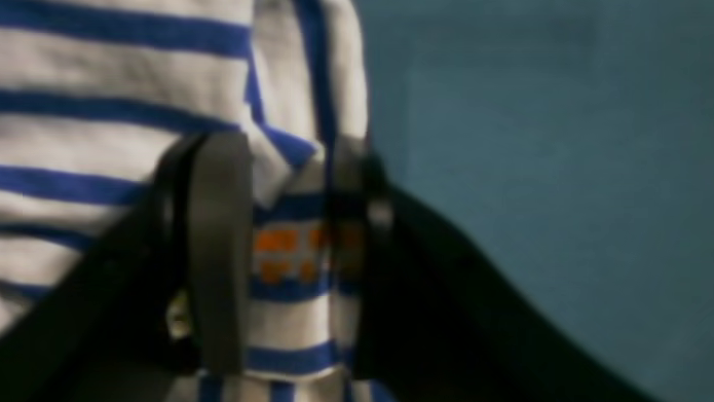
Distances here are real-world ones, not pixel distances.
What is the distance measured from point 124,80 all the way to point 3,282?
0.160ft

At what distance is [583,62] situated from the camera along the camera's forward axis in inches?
5.56

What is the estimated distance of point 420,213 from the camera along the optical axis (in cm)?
9.2

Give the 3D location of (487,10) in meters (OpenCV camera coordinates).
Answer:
(0.029, -0.044, 0.135)

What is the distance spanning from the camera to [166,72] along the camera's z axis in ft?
0.327

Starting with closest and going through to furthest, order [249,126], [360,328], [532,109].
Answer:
[360,328], [249,126], [532,109]

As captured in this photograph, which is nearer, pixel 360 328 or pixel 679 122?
pixel 360 328

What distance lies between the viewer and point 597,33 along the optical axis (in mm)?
141

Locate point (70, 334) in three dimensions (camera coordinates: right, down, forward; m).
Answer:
(-0.034, 0.016, 0.063)

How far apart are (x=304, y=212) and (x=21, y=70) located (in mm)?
61

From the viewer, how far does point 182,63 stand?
0.099 meters

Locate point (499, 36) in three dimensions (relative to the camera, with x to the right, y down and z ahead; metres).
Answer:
(0.032, -0.038, 0.137)

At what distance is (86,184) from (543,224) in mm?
107

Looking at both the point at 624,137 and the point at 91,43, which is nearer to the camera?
the point at 91,43

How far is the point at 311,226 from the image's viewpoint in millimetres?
119

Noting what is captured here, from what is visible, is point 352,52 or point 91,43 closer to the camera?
point 91,43

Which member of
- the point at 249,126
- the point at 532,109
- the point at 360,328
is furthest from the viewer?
the point at 532,109

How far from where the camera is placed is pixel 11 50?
96mm

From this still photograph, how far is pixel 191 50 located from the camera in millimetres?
98

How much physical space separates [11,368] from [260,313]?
0.066 metres

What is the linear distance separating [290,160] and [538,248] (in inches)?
2.66

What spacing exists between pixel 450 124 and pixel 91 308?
0.310 ft

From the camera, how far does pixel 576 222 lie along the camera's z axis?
0.482ft
